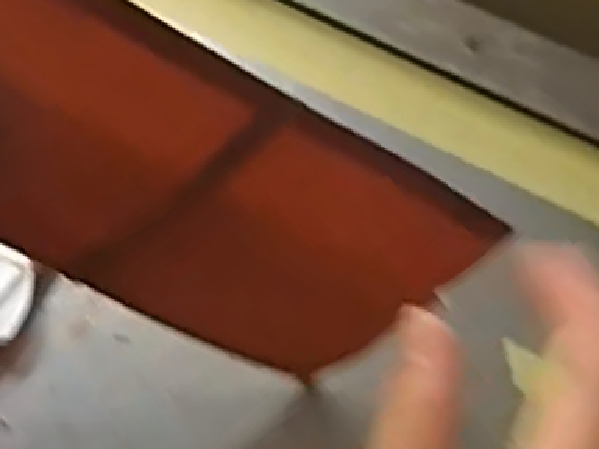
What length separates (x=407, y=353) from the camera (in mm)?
269

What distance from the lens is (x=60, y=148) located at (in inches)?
10.96

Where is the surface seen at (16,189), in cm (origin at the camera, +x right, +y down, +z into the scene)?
(-8.7, -1.1, 29.1)

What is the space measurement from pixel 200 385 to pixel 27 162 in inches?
6.05

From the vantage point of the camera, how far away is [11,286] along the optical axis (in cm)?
39.3

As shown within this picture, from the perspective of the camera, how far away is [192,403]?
401mm

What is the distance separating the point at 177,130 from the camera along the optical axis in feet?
0.914

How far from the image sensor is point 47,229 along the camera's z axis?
1.003 ft

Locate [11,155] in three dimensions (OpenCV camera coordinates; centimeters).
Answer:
(-8.5, -2.0, 27.8)

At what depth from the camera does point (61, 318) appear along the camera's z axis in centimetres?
40.5

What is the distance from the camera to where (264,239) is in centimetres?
32.8

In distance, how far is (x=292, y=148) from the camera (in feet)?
0.963

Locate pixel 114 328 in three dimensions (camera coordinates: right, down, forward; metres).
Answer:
(-0.079, 0.044, 0.409)
